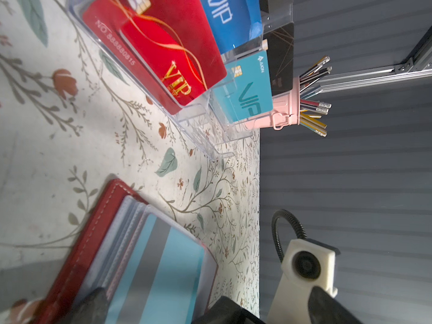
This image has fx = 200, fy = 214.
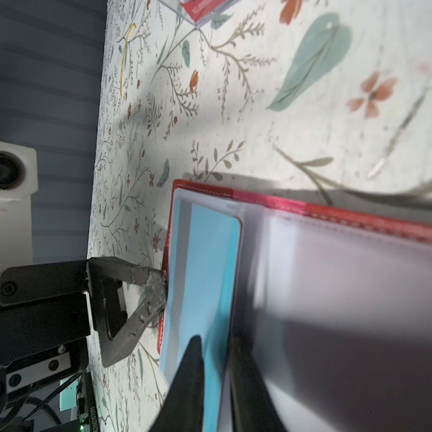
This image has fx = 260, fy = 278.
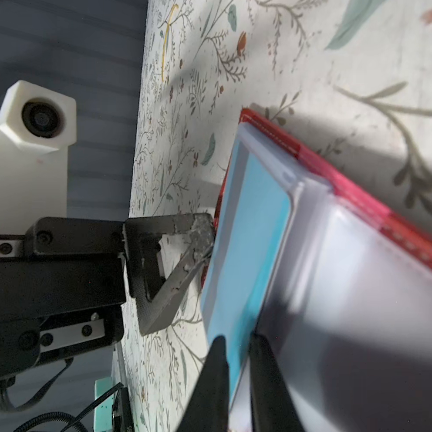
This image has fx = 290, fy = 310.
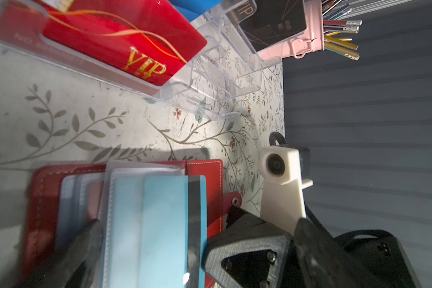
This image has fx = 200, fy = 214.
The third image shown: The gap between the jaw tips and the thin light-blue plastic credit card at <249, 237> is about 3.5cm.
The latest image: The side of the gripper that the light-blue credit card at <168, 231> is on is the left.
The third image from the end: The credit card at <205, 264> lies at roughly 10.9cm from the camera.
